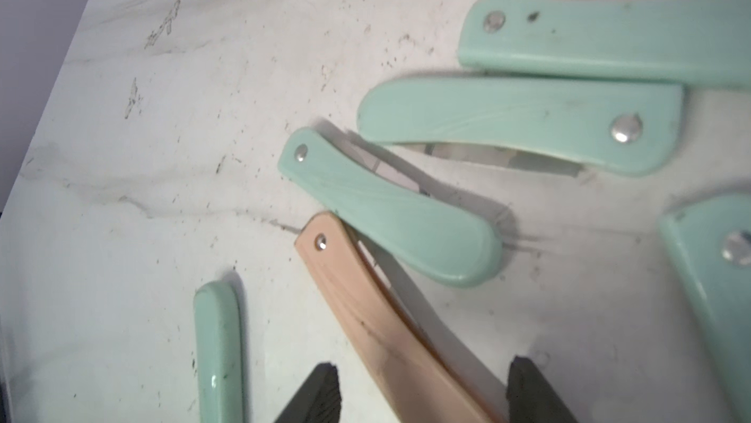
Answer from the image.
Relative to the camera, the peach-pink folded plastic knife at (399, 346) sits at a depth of 11 cm.
